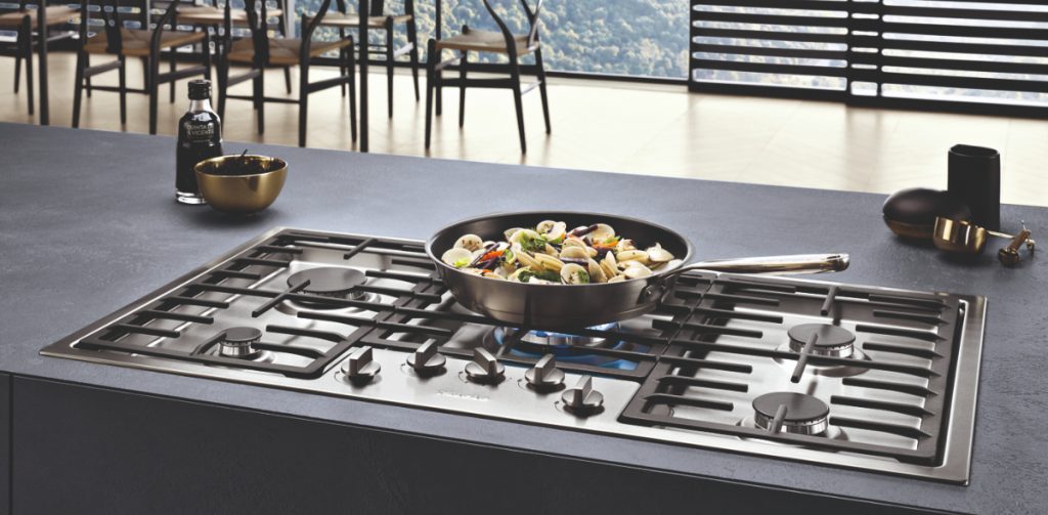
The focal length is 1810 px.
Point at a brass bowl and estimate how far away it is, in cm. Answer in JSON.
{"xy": [241, 183], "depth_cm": 230.7}
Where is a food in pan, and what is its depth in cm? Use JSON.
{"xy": [558, 256], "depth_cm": 195.3}
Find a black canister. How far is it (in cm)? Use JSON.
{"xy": [976, 182], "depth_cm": 230.3}
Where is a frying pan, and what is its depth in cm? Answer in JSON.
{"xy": [590, 296], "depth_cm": 185.9}
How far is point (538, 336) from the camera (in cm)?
191.8
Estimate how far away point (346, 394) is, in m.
1.781
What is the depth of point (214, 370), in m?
1.827
